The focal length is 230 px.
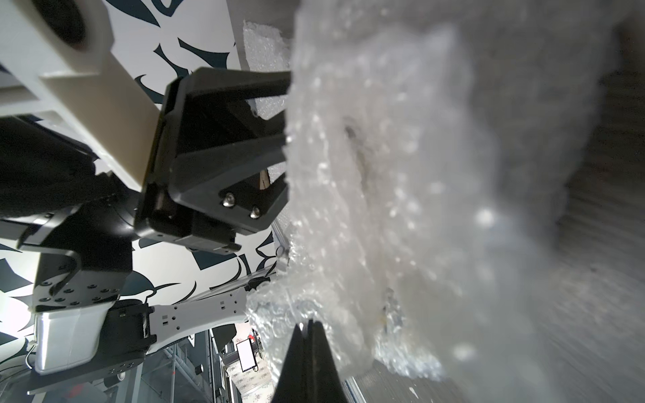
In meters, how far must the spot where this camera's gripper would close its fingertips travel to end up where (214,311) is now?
0.447

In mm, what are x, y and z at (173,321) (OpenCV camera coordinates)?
(-254, 201, 411)

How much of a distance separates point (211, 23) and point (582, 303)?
0.695 m

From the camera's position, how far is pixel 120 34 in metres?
0.476

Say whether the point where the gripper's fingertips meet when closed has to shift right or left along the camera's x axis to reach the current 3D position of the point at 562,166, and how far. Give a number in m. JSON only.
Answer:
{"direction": "right", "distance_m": 0.079}

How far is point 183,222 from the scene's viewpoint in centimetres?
12.0

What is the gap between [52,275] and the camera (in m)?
0.175

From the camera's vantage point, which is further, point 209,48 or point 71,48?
point 209,48

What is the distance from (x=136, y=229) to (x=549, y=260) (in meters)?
0.182

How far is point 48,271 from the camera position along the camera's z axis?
17.2cm

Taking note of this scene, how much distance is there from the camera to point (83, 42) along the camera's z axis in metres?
0.076

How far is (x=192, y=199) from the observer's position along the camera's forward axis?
0.356 ft

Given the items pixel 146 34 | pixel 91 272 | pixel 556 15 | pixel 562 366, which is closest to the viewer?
pixel 556 15

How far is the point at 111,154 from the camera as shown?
0.103 m

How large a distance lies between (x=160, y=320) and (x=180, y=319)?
3.2 centimetres

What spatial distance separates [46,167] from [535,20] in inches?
9.17

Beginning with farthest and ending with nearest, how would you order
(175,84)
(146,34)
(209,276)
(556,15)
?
(209,276)
(146,34)
(175,84)
(556,15)

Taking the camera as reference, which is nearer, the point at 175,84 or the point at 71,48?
the point at 71,48

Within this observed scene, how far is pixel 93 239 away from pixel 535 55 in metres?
0.269

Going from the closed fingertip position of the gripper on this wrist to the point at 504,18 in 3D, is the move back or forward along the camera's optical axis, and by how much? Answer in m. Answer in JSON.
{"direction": "back", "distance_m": 0.025}

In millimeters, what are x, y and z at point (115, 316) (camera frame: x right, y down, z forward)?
(-314, 168, 358)

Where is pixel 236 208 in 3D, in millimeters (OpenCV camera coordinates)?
(-42, 3, 123)

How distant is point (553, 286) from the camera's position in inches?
3.49

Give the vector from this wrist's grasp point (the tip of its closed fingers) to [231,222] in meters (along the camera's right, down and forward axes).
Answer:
(-0.047, -0.040, 0.033)

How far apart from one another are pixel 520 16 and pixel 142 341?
0.520m

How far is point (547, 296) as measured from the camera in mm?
91

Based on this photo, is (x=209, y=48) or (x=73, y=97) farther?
(x=209, y=48)
